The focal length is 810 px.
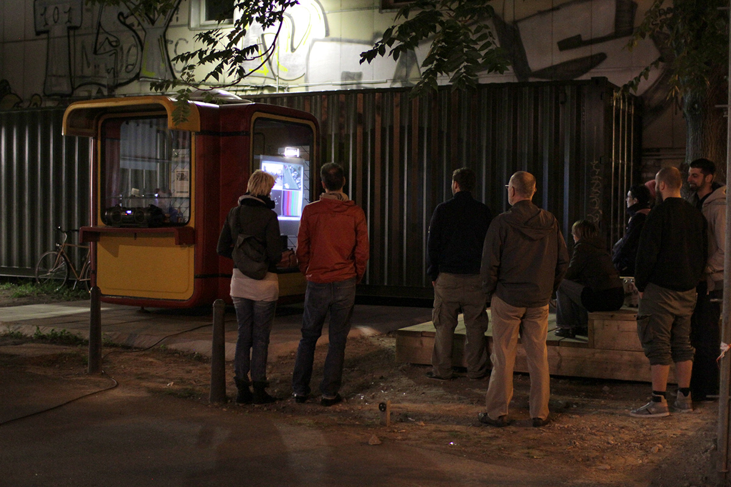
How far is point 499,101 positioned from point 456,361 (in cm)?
488

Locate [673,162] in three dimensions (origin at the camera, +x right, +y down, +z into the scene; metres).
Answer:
(4.68, -1.24, 12.29)

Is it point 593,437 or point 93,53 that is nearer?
point 593,437

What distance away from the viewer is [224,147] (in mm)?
9898

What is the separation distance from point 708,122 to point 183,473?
6.70 meters

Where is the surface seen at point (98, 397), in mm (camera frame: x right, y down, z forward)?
(-2237, 1291, 6785)

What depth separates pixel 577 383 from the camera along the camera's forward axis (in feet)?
23.6

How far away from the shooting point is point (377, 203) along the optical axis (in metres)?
12.0

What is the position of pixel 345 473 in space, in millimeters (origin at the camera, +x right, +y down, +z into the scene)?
(-121, 1362, 4773)

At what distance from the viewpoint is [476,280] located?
708cm

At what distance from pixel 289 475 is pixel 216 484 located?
0.43 metres

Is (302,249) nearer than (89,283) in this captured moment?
Yes

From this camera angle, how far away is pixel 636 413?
6.10 meters

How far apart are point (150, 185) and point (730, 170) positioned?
7.54m

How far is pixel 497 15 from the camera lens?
13516 millimetres

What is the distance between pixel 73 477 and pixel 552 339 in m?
4.28

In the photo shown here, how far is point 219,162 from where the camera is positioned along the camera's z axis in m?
9.91

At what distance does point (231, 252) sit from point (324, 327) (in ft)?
10.6

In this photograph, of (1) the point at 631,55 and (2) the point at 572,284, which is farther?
(1) the point at 631,55

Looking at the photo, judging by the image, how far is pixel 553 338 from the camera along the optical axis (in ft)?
24.0

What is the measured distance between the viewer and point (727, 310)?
4414 mm

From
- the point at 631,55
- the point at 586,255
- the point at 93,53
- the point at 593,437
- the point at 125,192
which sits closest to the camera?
the point at 593,437

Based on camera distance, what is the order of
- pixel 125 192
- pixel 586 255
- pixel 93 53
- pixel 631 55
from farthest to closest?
1. pixel 93 53
2. pixel 631 55
3. pixel 125 192
4. pixel 586 255
